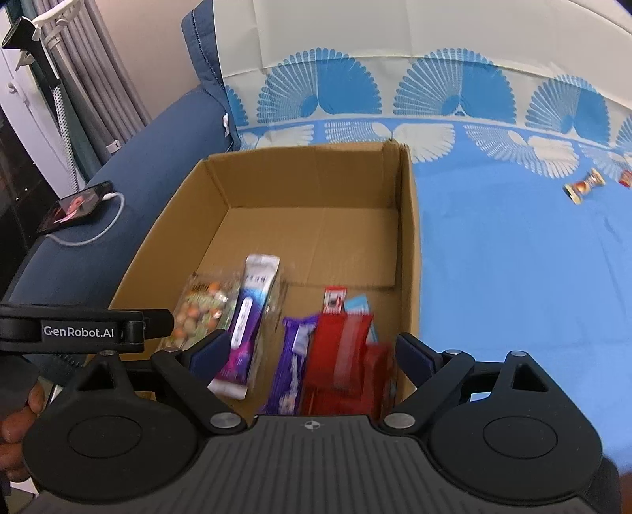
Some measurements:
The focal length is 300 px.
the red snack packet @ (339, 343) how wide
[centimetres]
5.1 centimetres
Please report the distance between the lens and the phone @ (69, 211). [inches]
12.9 inches
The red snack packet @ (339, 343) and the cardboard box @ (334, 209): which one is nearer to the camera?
The red snack packet
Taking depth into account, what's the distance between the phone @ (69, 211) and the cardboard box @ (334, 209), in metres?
0.408 metres
